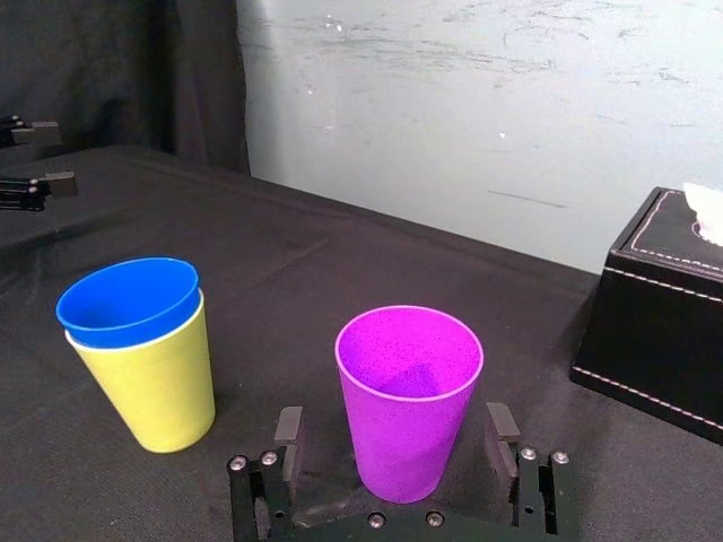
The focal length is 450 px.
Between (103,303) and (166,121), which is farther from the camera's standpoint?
(166,121)

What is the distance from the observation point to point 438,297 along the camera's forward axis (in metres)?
0.371

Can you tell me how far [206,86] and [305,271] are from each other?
0.599 m

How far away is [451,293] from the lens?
37.6 centimetres

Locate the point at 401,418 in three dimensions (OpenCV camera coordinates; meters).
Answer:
(0.014, 0.055, 0.173)

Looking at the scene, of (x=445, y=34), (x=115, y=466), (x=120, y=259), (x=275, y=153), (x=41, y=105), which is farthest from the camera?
(x=275, y=153)

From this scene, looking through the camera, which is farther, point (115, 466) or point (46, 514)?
point (115, 466)

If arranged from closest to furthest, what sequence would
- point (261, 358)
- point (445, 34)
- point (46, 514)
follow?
point (46, 514) < point (261, 358) < point (445, 34)

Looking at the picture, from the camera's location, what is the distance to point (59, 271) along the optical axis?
16.47 inches

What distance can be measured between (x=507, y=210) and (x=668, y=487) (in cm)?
52.8

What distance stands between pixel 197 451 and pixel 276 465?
121mm

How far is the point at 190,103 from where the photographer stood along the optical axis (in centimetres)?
85.4

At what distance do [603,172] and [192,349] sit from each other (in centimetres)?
57.5

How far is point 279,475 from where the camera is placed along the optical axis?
0.477 ft

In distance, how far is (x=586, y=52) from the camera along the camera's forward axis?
546 millimetres

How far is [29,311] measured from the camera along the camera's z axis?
1.190 ft

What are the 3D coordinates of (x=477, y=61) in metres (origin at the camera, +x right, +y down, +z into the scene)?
(0.160, -0.311, 0.634)

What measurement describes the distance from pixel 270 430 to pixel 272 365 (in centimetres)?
5.6

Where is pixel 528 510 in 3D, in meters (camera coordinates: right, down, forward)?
(0.051, 0.073, 0.139)

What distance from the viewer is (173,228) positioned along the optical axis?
494mm

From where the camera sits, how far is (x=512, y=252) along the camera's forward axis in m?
0.433

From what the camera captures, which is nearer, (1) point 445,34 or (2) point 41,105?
(1) point 445,34

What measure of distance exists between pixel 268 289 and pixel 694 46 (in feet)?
1.718
